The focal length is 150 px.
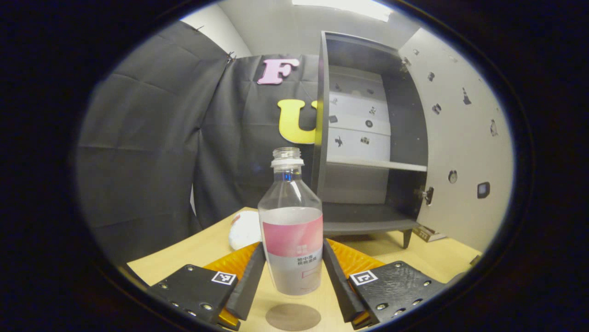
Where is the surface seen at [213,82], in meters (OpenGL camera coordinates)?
(-0.660, 0.802, -0.895)

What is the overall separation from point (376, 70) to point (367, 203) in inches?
34.34

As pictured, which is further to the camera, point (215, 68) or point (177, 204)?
point (215, 68)

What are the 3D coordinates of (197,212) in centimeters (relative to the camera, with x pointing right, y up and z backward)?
(-75.0, -39.8, -93.0)

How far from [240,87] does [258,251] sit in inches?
47.48

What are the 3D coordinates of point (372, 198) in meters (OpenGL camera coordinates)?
(0.376, -0.163, -0.608)

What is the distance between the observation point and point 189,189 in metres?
0.81

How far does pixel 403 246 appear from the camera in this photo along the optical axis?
36.0 cm

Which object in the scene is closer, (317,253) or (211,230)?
(317,253)

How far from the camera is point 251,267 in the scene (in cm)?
8.6

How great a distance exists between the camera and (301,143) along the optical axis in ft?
2.82

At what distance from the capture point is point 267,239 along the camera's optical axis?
11.5 centimetres

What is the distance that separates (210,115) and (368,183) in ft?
3.70

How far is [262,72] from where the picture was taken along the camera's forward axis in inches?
37.02

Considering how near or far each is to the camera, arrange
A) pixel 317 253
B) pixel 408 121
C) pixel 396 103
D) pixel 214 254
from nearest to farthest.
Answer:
1. pixel 317 253
2. pixel 214 254
3. pixel 408 121
4. pixel 396 103

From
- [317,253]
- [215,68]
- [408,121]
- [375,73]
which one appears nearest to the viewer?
[317,253]

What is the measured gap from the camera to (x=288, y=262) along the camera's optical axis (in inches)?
4.16

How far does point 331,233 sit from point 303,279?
9.93 inches

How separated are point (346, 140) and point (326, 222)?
447mm

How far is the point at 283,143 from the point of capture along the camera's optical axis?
2.876 ft

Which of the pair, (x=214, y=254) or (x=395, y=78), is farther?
(x=395, y=78)

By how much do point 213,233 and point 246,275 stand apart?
524 millimetres

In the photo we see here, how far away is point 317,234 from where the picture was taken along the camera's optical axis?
11.6cm
